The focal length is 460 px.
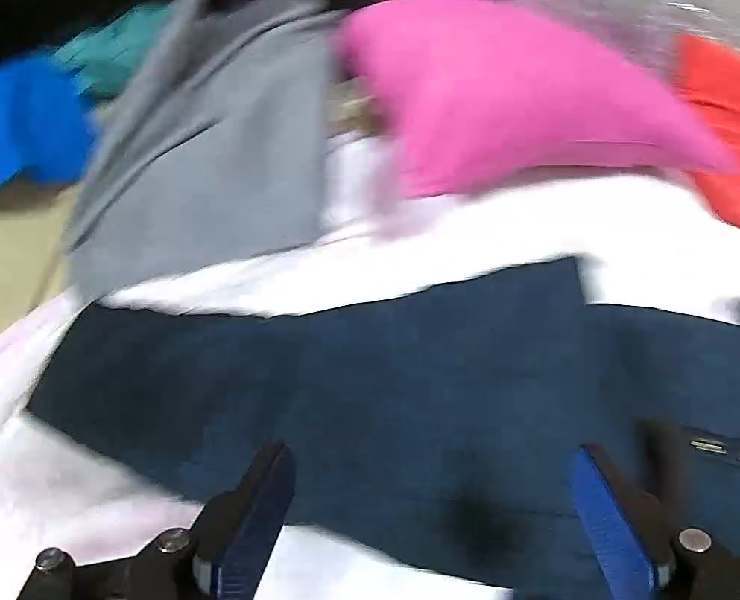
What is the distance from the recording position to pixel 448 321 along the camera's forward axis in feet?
0.740

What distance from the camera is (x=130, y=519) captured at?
0.205m

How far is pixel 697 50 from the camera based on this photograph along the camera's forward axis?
57.7 cm

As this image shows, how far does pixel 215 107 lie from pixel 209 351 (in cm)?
27.8

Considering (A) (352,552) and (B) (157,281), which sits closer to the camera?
(A) (352,552)

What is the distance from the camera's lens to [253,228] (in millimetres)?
399

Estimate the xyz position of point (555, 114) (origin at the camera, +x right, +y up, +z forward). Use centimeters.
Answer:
(14.2, 15.0, 31.8)

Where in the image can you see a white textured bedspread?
(20, 525)

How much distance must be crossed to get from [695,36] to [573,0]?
0.798ft

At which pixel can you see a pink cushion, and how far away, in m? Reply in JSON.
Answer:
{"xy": [504, 94], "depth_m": 0.315}

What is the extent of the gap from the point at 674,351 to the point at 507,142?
19.8cm

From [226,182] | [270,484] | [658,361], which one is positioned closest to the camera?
[270,484]

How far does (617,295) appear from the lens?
1.203 feet

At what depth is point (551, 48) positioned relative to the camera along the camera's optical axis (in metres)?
0.338

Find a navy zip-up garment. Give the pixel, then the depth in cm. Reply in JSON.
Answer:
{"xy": [430, 377], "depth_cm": 20.5}

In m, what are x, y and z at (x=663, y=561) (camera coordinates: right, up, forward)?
(0.049, -0.045, 0.056)

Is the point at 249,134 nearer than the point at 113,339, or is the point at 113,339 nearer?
the point at 113,339

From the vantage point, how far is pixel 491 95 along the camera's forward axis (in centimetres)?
31.5

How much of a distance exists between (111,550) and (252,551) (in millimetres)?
177

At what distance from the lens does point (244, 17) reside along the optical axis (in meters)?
0.479
